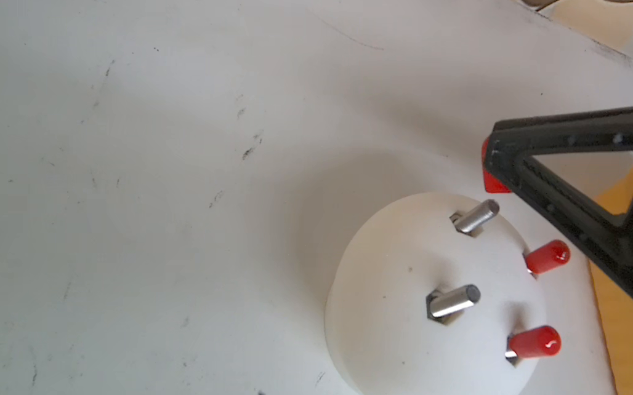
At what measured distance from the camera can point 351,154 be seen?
0.319 meters

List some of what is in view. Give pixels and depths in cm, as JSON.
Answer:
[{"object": "dome", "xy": [372, 368], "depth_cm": 18.5}]

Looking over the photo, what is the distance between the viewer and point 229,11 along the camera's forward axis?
0.338 meters

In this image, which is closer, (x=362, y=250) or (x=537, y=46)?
(x=362, y=250)

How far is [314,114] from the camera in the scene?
0.324 meters

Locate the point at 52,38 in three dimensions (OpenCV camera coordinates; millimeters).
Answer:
(-159, -93, 294)

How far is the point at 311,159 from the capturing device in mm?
309

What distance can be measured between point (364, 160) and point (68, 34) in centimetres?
20.6

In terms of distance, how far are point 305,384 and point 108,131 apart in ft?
0.611

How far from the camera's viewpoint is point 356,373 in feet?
0.637

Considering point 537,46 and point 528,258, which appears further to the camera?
point 537,46

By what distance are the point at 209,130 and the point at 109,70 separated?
0.069 metres

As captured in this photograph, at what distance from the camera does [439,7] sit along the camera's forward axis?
409mm

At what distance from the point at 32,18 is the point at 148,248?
0.157 metres

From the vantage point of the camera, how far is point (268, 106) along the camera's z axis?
31.6 cm

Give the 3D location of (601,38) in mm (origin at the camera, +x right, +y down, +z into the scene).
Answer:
(395, -208, 502)

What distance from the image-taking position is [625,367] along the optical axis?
0.947 ft

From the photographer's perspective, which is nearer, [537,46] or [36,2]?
[36,2]
